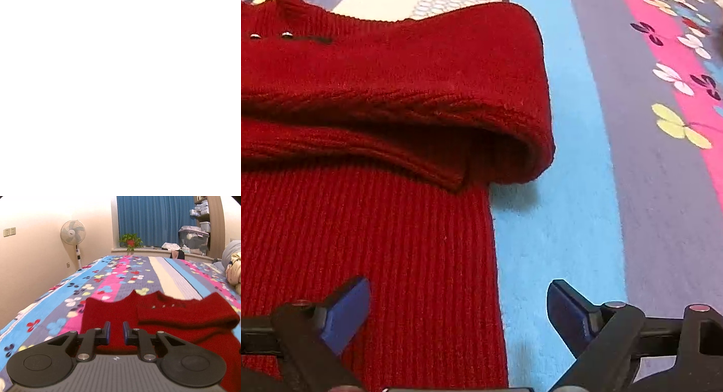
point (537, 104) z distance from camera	227 mm
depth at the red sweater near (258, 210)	204 mm
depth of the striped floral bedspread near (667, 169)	326 mm
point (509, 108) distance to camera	213 mm
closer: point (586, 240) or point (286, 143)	Point (286, 143)
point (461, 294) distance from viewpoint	199 mm
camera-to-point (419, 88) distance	220 mm
